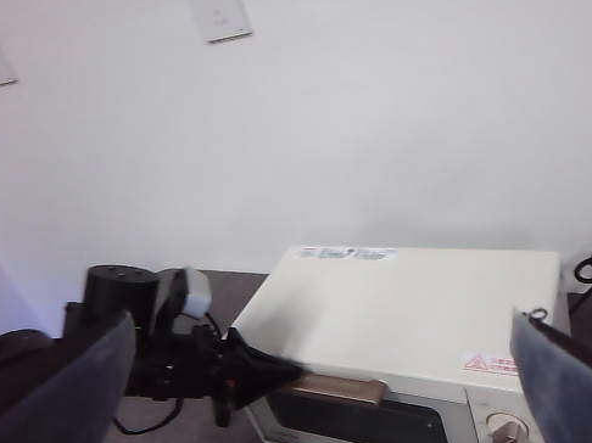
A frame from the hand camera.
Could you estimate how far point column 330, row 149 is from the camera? Around 0.882 m
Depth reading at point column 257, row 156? Around 0.960 m
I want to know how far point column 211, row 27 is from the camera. Around 0.856 m
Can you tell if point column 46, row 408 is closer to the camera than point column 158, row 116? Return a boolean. True
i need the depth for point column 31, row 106 Around 1.149 m
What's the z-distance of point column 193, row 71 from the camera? Around 0.921 m
